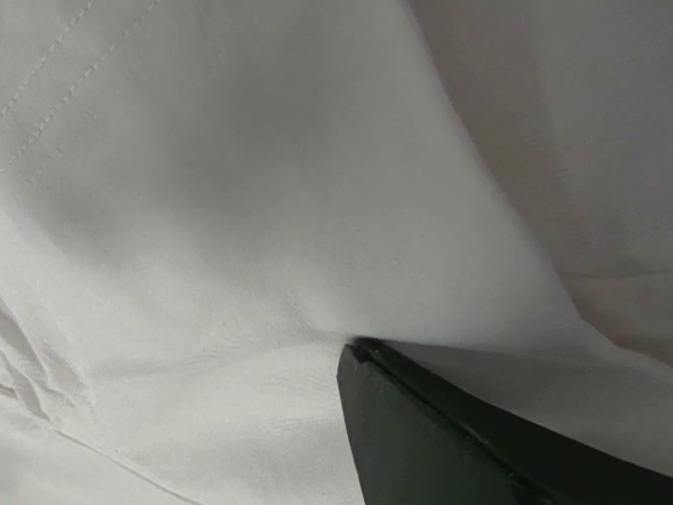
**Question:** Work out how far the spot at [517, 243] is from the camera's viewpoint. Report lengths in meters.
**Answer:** 0.116 meters.

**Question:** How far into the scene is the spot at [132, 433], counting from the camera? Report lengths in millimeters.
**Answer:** Looks like 207 millimeters.

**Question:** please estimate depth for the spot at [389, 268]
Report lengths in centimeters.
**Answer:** 13.1 centimeters from the camera.

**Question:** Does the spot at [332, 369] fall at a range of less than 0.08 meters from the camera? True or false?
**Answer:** False.

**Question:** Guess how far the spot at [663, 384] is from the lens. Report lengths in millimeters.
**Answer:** It's roughly 119 millimeters from the lens.

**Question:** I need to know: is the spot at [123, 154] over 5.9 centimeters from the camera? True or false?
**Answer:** True.

